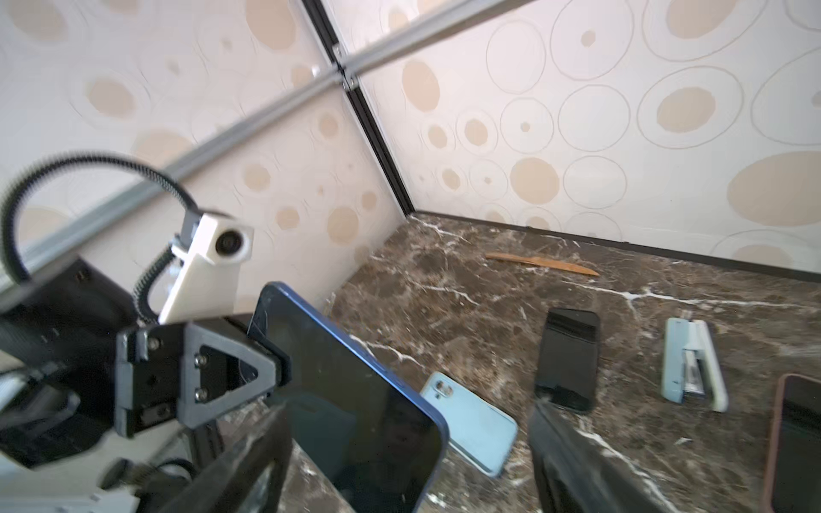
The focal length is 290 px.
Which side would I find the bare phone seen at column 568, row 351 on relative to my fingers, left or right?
Right, judging by the image.
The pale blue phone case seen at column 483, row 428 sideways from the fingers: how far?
About 4.2 in to the right, I think.
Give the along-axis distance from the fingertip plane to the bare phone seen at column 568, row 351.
About 10.0 in.
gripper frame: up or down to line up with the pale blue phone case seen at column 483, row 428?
It's down.
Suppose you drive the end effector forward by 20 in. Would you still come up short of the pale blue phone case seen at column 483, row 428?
No.
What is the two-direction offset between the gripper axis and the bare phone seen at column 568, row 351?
It's 9.4 in to the right and 8.7 in down in the gripper's frame.
